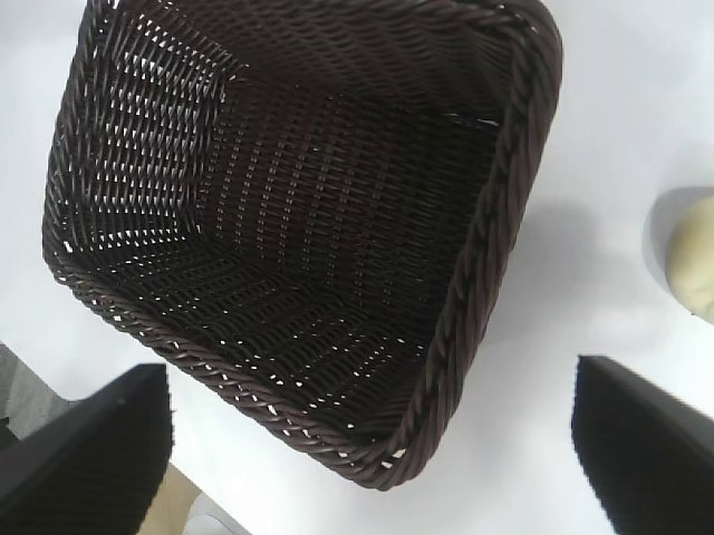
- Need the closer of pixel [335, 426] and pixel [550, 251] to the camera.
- Pixel [335, 426]
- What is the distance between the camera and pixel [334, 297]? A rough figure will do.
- Around 334mm
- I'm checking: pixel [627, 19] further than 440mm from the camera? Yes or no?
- No
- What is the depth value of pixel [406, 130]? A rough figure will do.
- Around 317mm
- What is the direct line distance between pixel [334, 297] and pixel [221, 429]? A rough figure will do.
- Around 132mm
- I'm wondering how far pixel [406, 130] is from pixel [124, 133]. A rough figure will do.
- Around 173mm
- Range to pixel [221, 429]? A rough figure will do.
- Around 386mm
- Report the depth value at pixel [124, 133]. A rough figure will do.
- Around 351mm
